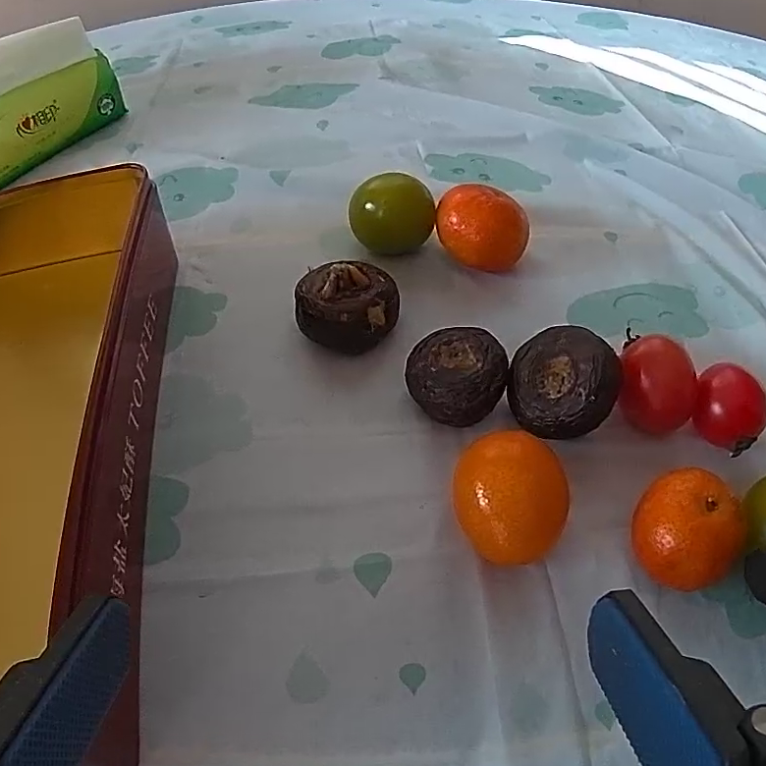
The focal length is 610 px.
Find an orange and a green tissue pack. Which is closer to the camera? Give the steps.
Orange: at (511, 486), depth: about 16.3 cm
Green tissue pack: at (35, 91), depth: about 29.8 cm
Comparison: 16.3 < 29.8
Closer: orange
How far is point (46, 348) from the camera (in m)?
0.237
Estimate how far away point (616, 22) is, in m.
0.477
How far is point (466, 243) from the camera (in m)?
0.233
